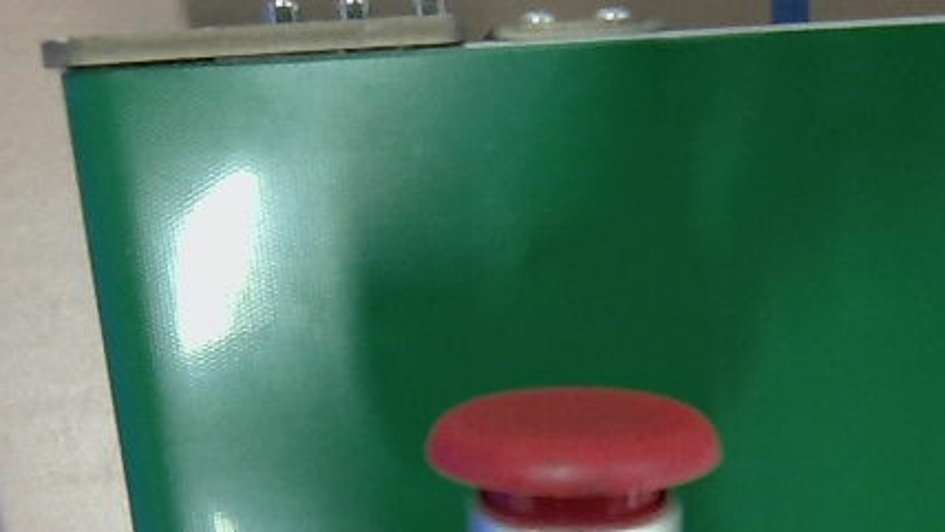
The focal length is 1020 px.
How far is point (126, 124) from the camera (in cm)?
19.9
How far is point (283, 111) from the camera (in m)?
0.200
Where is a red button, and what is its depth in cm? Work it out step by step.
Location: (546, 440)
Edges: (429, 442), (718, 442)
Apparent size = 718 - 429 = 289 px
Real size: about 4.4 cm
Distance = focal length * real size / apparent size = 1020 * 4.4 / 289 = 15.5 cm
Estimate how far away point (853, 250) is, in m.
0.213
